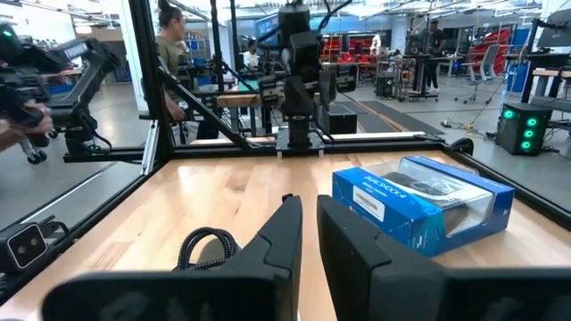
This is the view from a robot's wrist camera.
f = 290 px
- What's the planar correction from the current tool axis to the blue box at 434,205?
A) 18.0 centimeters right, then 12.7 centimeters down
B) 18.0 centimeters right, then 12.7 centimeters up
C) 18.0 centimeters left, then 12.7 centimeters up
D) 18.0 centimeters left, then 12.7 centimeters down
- A
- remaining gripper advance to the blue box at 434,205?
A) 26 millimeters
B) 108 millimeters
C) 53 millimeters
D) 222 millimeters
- D
